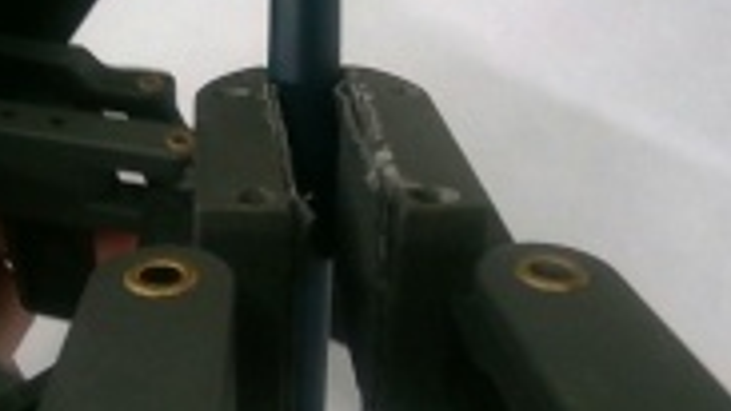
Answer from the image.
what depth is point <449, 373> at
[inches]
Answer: 3.2 in
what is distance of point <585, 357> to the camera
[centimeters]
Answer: 6.7 cm
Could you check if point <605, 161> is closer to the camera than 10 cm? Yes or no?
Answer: no
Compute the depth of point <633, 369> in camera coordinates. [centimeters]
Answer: 6.7 cm
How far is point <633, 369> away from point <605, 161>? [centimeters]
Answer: 14.2 cm
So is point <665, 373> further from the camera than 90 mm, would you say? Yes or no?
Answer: no
